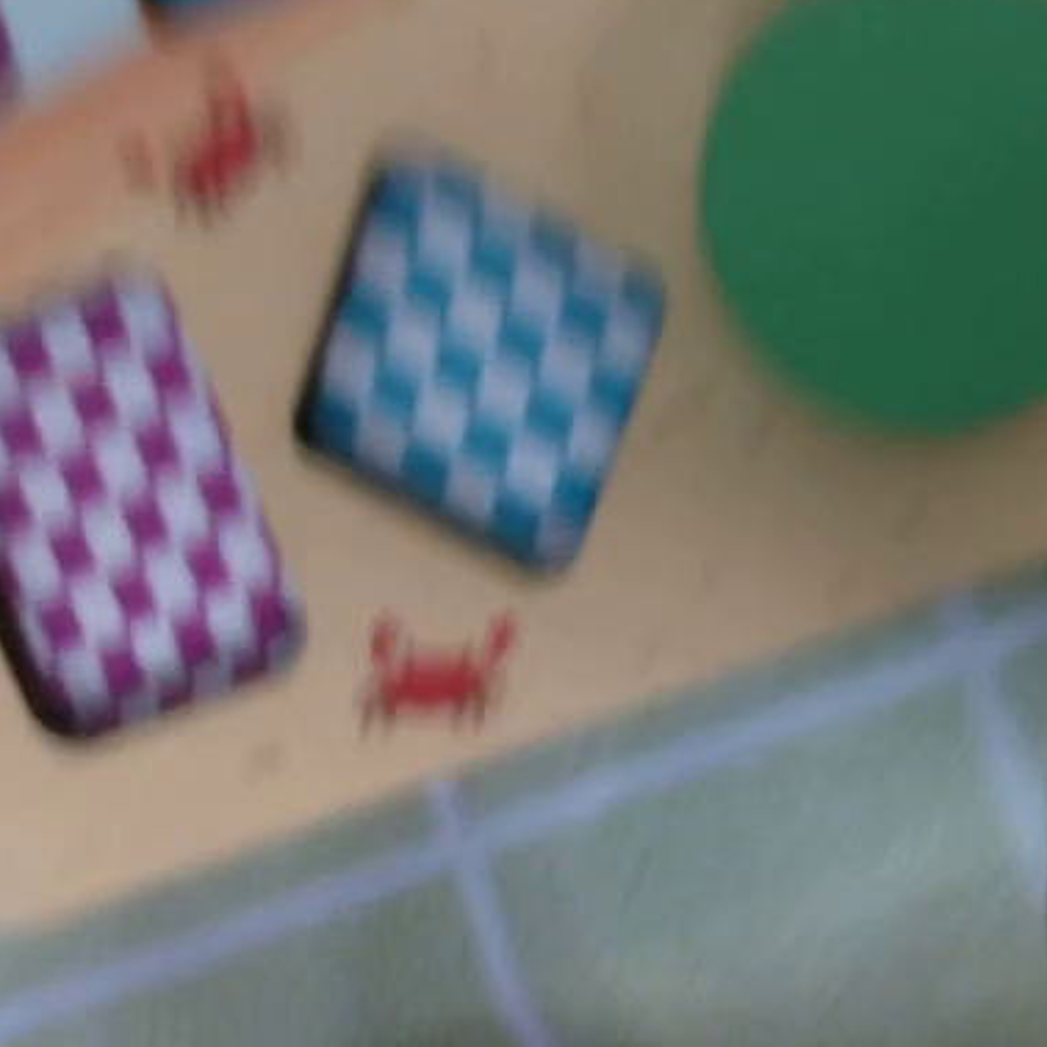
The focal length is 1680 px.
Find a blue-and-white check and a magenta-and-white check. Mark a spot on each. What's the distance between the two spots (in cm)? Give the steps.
Blue-and-white check: pixel (480, 355), depth ≈ 13.3 cm
Magenta-and-white check: pixel (101, 502), depth ≈ 13.6 cm
Offset in the image plane ≈ 3.3 cm
Depth offset = 13.6 - 13.3 = 0.3 cm
Straight-line distance = √(offset in the image plane² + depth offset²) = √(3.3² + 0.3²) = 3.3 cm
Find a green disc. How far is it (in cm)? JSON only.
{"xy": [923, 189], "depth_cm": 12.2}
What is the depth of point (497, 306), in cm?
13.2
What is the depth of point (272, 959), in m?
0.148
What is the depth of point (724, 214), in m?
0.123
